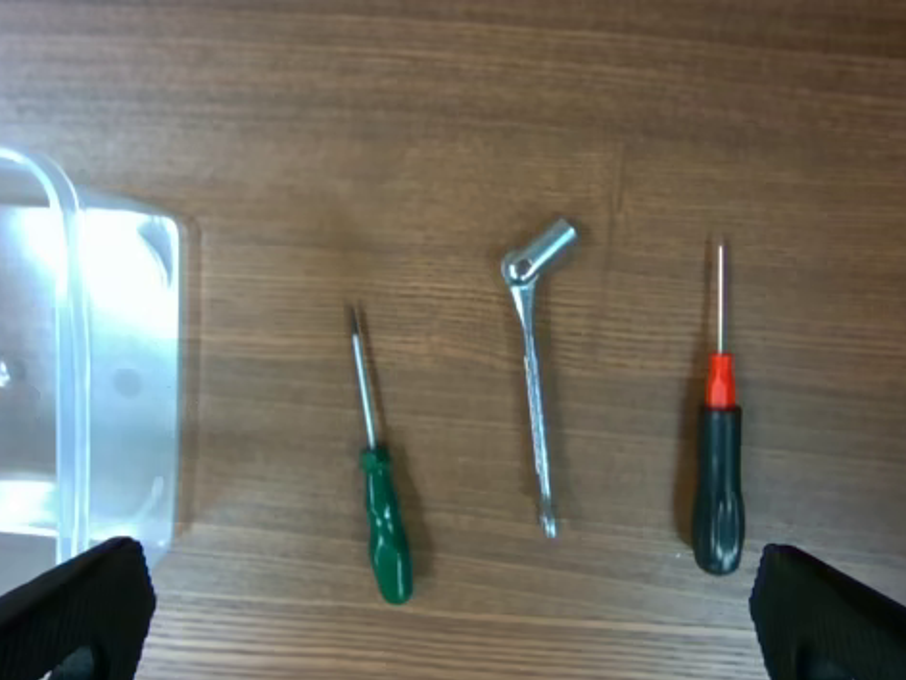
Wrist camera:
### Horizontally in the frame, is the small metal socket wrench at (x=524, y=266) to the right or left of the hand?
right

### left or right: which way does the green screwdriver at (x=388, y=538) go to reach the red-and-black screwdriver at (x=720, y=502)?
right

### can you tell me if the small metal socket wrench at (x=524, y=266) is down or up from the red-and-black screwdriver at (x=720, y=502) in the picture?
up

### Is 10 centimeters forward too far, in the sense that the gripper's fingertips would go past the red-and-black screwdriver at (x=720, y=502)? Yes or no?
no

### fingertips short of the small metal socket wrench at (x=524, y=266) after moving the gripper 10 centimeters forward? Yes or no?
yes

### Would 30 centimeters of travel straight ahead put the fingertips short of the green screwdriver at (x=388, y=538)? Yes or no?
no

